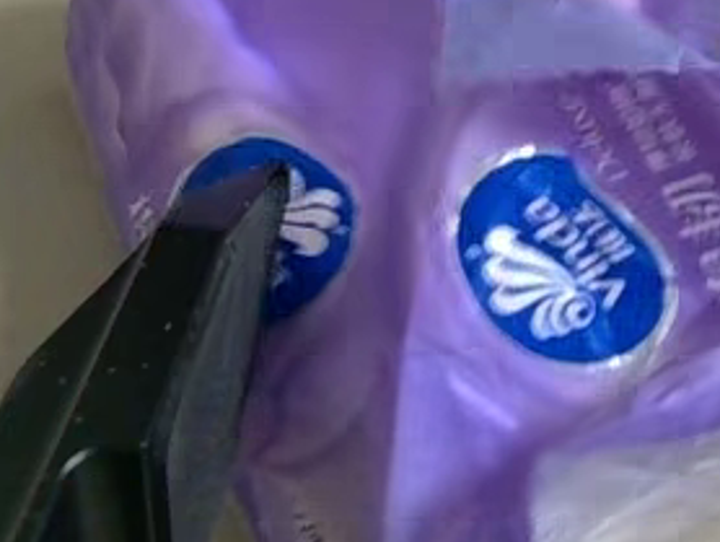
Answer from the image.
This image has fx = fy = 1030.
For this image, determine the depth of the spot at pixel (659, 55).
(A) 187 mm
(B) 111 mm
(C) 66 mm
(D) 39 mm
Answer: B
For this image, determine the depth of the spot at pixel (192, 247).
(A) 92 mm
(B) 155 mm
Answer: A
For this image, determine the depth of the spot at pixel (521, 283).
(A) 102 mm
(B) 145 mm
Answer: A
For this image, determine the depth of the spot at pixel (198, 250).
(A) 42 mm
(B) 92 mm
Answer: B
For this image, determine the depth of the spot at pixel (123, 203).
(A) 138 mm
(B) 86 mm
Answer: A
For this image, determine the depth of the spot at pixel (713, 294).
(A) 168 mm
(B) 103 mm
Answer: B
